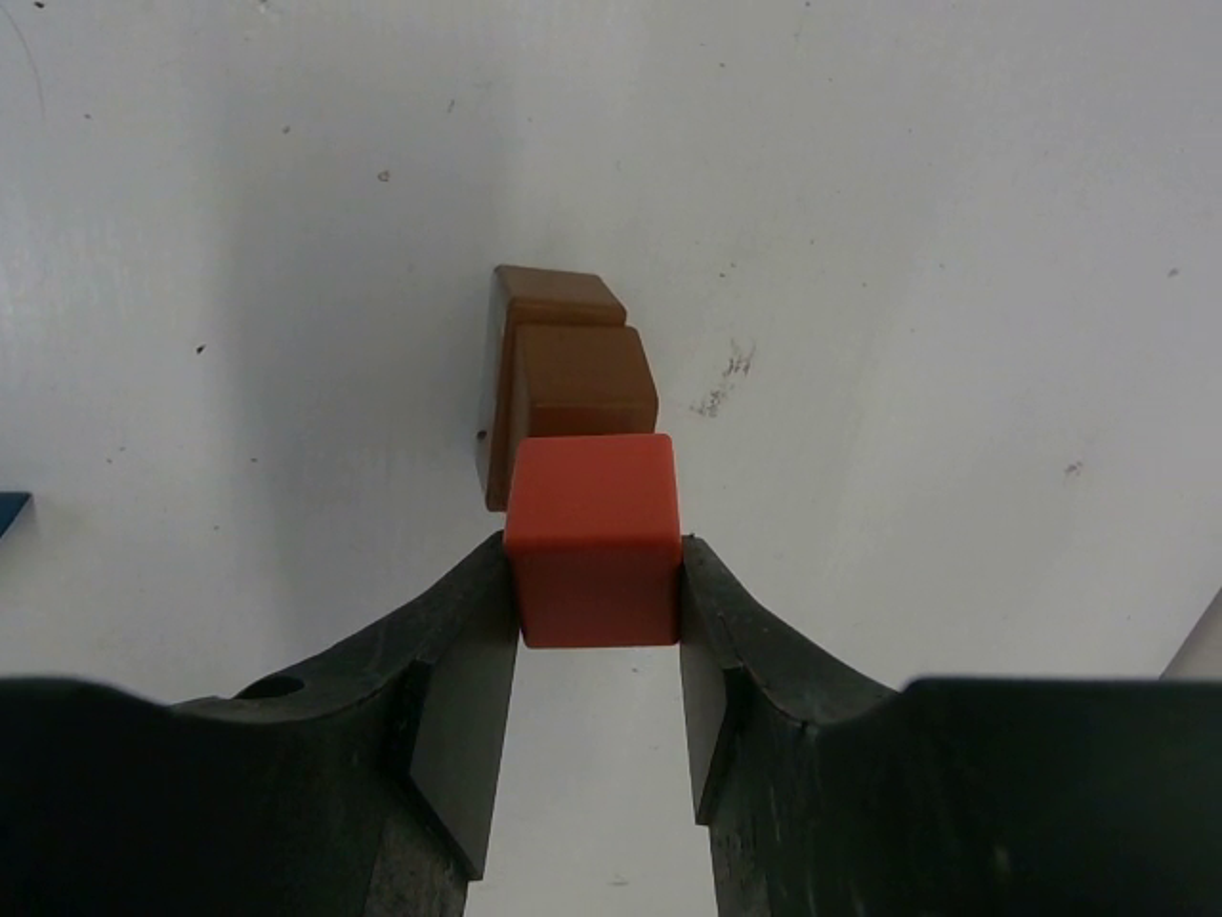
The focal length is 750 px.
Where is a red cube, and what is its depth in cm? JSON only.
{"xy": [596, 541], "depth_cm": 12.6}
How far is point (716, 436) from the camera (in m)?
0.245
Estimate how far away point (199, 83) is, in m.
0.160
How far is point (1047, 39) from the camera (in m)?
0.209
